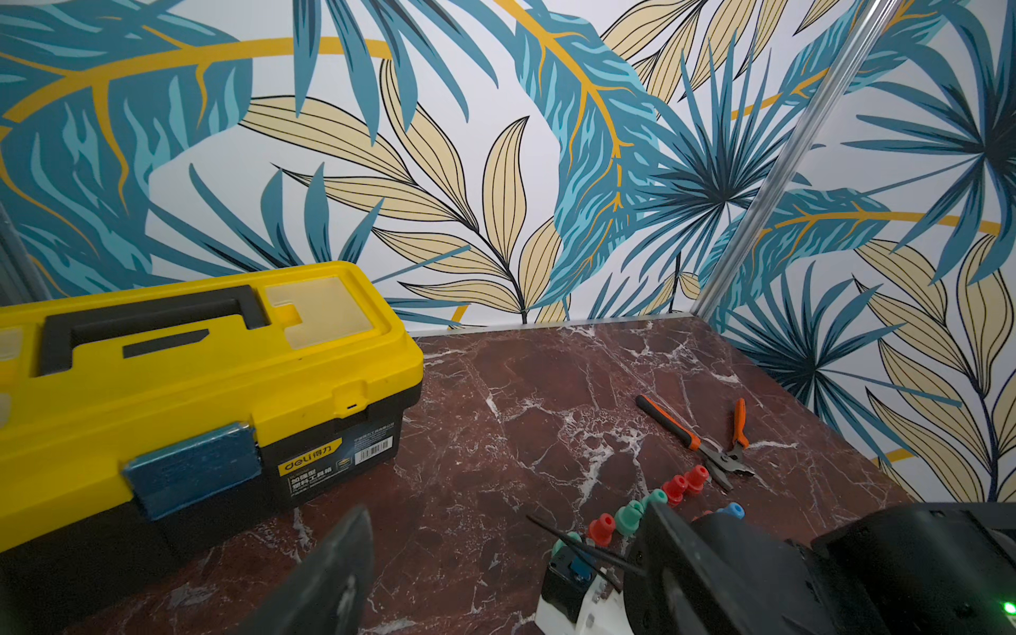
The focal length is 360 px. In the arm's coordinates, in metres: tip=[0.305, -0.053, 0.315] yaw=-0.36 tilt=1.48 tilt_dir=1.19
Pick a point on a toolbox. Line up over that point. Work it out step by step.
Toolbox: at (196, 402)
Going straight down, the gripper lands: below the image
Gap right in the image ≈ -0.182 m
Gap up in the image ≈ 0.118 m
Image right, in the arm's axes = (cos(yaw), sin(yaw)) = (cos(-0.36), sin(-0.36)) = (0.936, -0.352)
Image up, in the arm's axes = (-sin(yaw), cos(yaw)) = (0.352, 0.936)
Move = gap right × image right + gap up × image up = -0.182 × (0.936, -0.352) + 0.118 × (0.352, 0.936) = (-0.129, 0.175) m
Target = tip + move = (0.305, -0.053) + (-0.129, 0.175) = (0.176, 0.122) m
Distance to move = √((-0.129)² + 0.175²) = 0.217 m
Lined up before the move (within 0.02 m)? 0.217 ≥ 0.02, so no
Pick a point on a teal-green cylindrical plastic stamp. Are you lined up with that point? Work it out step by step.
Teal-green cylindrical plastic stamp: at (629, 514)
Going straight down, the gripper lands: below the image
Gap right in the image ≈ 0.212 m
Gap up in the image ≈ 0.181 m
Image right, in the arm's axes = (cos(yaw), sin(yaw)) = (cos(-0.36), sin(-0.36)) = (0.936, -0.352)
Image up, in the arm's axes = (-sin(yaw), cos(yaw)) = (0.352, 0.936)
Move = gap right × image right + gap up × image up = 0.212 × (0.936, -0.352) + 0.181 × (0.352, 0.936) = (0.262, 0.095) m
Target = tip + move = (0.305, -0.053) + (0.262, 0.095) = (0.567, 0.042) m
Distance to move = √(0.262² + 0.095²) = 0.279 m
Lined up (within 0.02 m)? 0.279 ≥ 0.02, so no
